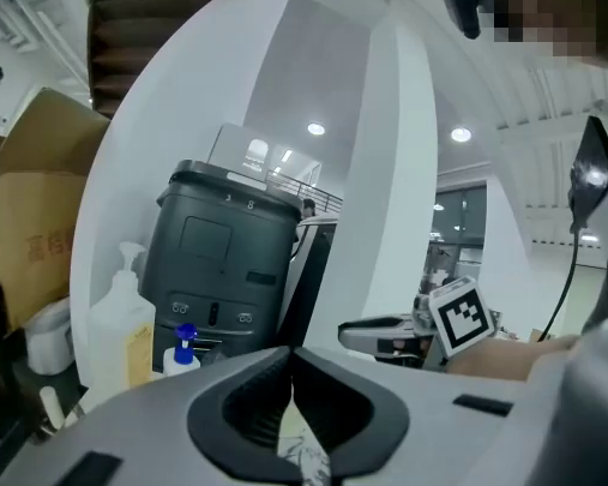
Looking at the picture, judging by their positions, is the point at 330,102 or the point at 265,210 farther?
the point at 330,102

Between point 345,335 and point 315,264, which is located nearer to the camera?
point 345,335

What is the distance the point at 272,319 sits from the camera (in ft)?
2.24

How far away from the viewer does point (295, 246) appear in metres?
1.12

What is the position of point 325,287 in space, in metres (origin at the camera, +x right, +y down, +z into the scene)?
(0.076, 0.153, 0.611)

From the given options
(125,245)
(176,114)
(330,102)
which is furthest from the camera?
(330,102)

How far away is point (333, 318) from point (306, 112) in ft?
18.02

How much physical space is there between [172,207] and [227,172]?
22.2 cm

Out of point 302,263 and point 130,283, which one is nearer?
point 130,283

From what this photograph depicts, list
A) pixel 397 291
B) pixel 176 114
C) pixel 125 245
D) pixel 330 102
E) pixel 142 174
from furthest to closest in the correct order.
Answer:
1. pixel 330 102
2. pixel 176 114
3. pixel 142 174
4. pixel 397 291
5. pixel 125 245

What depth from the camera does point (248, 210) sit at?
0.61 meters

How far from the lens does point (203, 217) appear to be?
0.54 metres

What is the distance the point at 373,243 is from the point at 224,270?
0.47 meters

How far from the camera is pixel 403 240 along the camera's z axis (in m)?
0.46

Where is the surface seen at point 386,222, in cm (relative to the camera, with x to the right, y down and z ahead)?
(20.9, -5.4, 44.0)

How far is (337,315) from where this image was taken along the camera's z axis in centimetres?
50.4

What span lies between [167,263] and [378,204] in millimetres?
671

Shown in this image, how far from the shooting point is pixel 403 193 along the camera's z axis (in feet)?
1.52

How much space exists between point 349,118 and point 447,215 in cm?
431.2

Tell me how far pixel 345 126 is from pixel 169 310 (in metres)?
5.82

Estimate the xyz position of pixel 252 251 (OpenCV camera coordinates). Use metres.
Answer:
(-0.182, 0.028, 0.620)

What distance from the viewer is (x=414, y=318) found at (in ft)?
0.68

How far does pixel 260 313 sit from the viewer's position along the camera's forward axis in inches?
25.21
